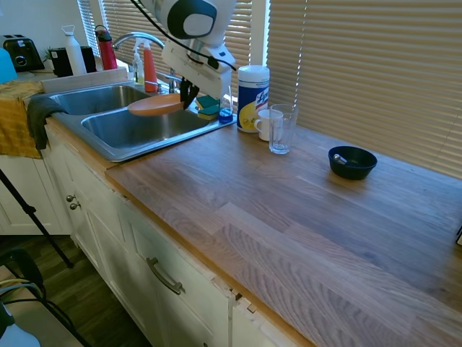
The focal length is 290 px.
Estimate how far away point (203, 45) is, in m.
0.65
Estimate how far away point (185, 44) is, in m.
0.68
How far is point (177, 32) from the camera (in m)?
0.56
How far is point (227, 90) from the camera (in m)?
0.73
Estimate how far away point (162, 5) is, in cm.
54.4
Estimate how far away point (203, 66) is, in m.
0.70
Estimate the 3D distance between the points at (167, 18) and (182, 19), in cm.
3.0
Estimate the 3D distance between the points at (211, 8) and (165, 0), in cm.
8.8
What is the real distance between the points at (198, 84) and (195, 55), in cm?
8.3
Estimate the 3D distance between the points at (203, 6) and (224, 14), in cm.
7.3
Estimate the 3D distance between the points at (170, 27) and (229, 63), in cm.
16.6
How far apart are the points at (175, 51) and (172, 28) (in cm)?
17.1
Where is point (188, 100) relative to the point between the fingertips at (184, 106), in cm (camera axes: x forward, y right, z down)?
-3.3, 1.5, -1.0
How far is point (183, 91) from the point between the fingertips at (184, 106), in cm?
5.2
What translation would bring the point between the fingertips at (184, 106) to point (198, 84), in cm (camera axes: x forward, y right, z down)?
-8.8, 5.0, -3.7
